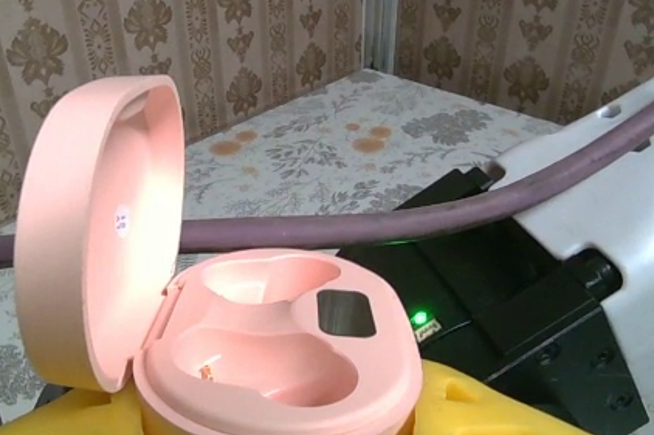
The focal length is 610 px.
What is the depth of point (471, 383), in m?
0.082
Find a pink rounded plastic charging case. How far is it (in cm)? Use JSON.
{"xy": [271, 358], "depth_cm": 8.6}
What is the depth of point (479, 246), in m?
0.164
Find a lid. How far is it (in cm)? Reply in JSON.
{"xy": [121, 209], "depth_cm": 9.8}
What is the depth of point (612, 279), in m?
0.140
